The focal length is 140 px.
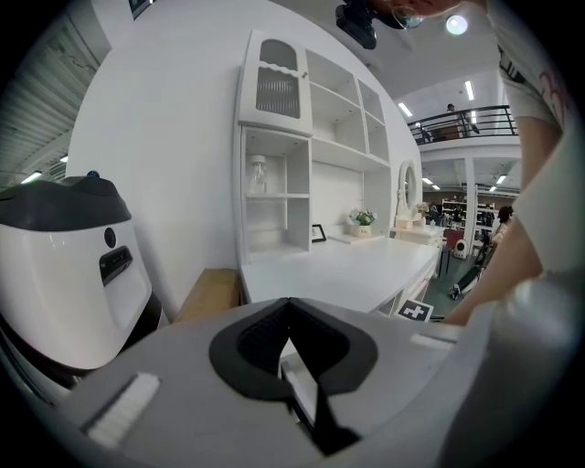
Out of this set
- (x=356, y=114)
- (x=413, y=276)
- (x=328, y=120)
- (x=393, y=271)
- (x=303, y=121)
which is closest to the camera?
(x=413, y=276)

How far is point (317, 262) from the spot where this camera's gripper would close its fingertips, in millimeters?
403

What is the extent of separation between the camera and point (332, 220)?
933 millimetres

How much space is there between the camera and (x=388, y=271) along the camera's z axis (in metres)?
0.40

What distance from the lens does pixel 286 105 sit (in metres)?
0.43

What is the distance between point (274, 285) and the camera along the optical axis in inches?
13.84

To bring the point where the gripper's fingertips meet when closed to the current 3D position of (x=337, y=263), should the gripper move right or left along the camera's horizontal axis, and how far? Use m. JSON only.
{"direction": "right", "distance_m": 0.168}

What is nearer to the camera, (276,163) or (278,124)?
(278,124)

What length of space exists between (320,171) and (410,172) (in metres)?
1.62

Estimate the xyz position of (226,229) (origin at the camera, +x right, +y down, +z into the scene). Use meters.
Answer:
(-0.323, -0.013, 0.661)

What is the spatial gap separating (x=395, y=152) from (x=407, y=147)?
53.4 cm

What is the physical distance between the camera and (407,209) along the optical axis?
138.2 centimetres

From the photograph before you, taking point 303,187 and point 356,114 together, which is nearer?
point 303,187

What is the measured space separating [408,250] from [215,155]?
3.548 feet

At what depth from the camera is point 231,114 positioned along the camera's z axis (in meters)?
0.56

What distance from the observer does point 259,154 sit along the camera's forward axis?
2.085 feet

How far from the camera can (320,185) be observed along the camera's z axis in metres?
0.85

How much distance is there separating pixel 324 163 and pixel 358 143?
0.25 metres

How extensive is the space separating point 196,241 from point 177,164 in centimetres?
38.5

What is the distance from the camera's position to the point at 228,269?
628mm

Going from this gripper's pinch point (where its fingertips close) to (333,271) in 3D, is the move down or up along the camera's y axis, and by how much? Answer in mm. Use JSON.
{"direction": "down", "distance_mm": 74}

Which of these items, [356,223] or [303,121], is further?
[356,223]

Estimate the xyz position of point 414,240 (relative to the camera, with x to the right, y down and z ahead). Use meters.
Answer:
(1.237, 0.084, 1.099)

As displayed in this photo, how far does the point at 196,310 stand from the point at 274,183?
26.19 inches

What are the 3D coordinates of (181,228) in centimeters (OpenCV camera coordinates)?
(-52.4, -2.1, 56.6)

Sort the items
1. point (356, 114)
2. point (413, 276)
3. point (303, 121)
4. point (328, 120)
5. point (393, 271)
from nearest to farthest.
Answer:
point (413, 276) < point (393, 271) < point (303, 121) < point (356, 114) < point (328, 120)

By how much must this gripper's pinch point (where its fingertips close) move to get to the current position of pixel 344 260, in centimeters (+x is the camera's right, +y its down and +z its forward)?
(20.6, 5.6, 41.0)
